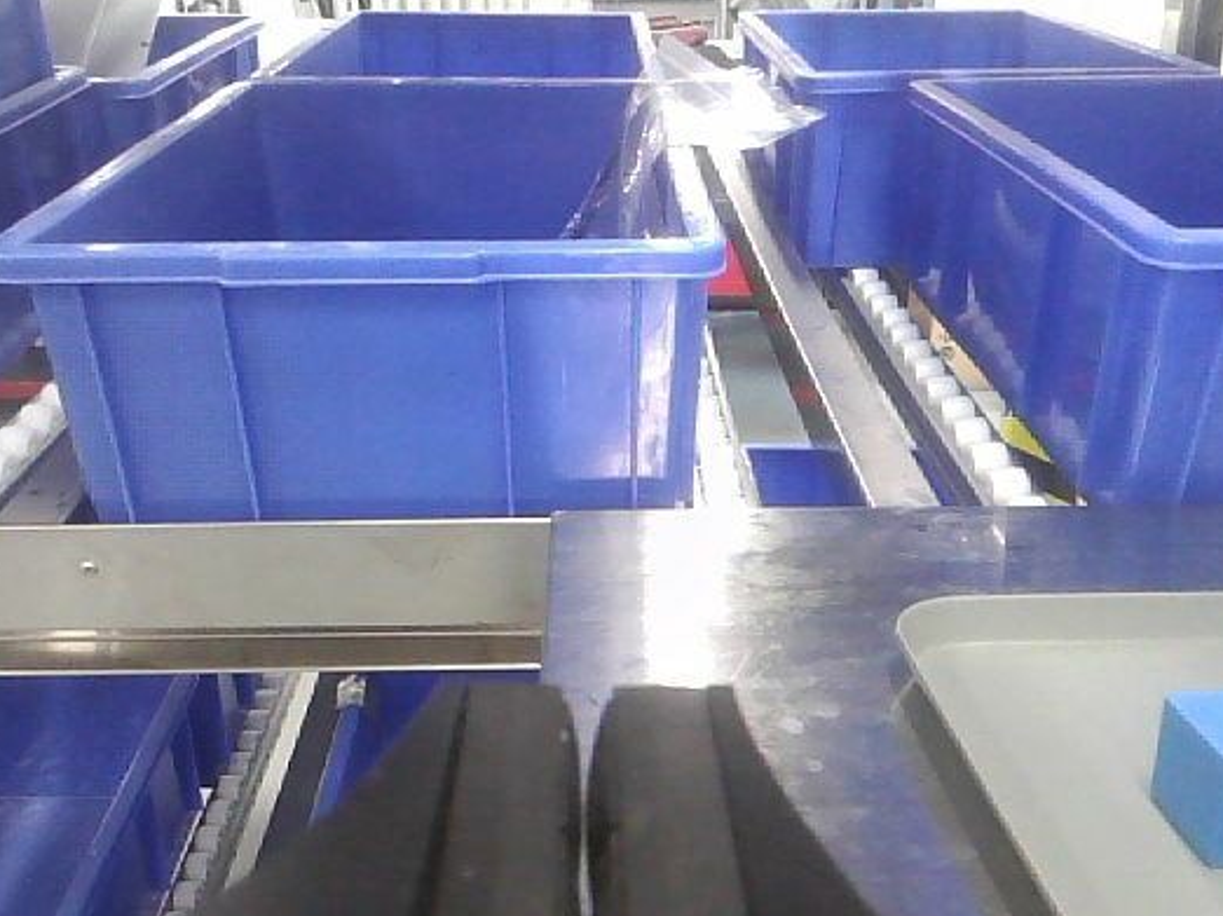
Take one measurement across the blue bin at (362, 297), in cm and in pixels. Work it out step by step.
Real size ≈ 32.0 cm
Edge pixels: (39, 302), (704, 293)
Apparent size = √((704 − 39)² + (302 − 293)²) = 665 px
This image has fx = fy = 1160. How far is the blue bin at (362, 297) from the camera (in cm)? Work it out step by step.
Depth = focal length × real size ÷ apparent size = 1160 × 32.0 ÷ 665 = 55.8 cm
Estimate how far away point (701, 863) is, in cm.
8.7
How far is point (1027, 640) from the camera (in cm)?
43.3
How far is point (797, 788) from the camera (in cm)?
36.6
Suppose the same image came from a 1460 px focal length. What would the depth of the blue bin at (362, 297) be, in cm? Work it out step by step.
Depth = focal length × real size ÷ apparent size = 1460 × 32.0 ÷ 665 = 70.3 cm
